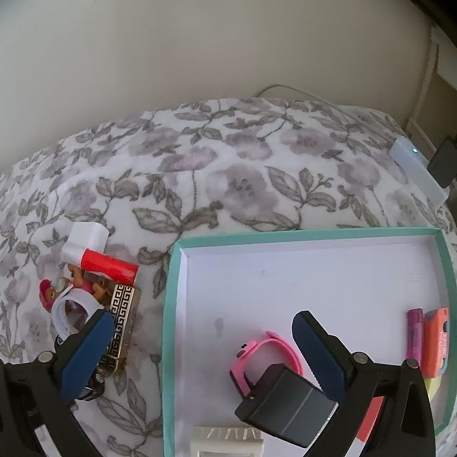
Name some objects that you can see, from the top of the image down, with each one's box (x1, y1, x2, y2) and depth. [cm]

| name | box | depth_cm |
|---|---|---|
| white plastic device | [61, 222, 109, 266] | 19.6 |
| red and white tube | [61, 241, 139, 286] | 17.7 |
| small doll | [39, 264, 111, 312] | 17.2 |
| white plastic ring | [51, 285, 103, 341] | 15.6 |
| pink wristwatch | [230, 331, 303, 397] | 13.0 |
| black box | [235, 363, 336, 448] | 9.2 |

